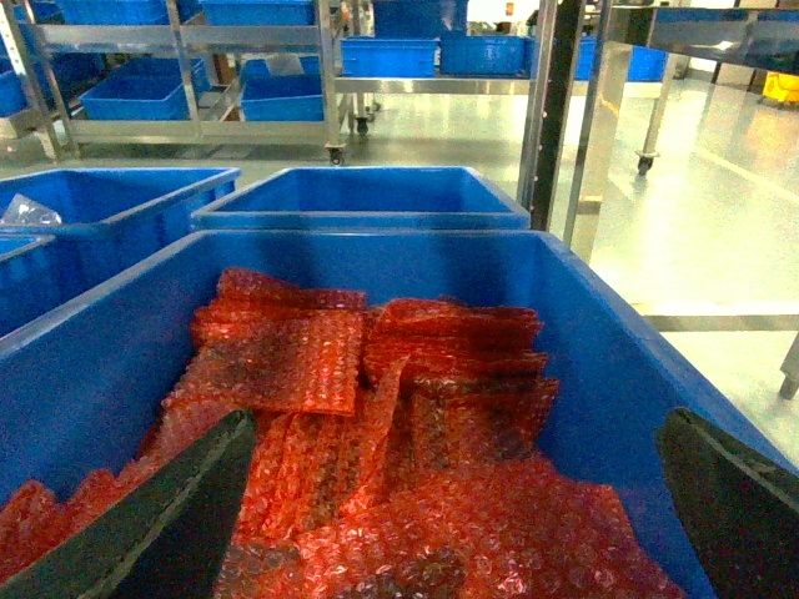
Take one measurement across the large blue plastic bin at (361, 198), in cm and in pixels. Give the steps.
True span ≈ 34.8 cm
Opposite edges: (225, 198), (509, 198)
Span in the image = 509 - 225 = 284 px
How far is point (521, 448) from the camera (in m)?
0.37
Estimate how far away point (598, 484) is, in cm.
28.6
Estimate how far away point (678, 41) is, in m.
0.54
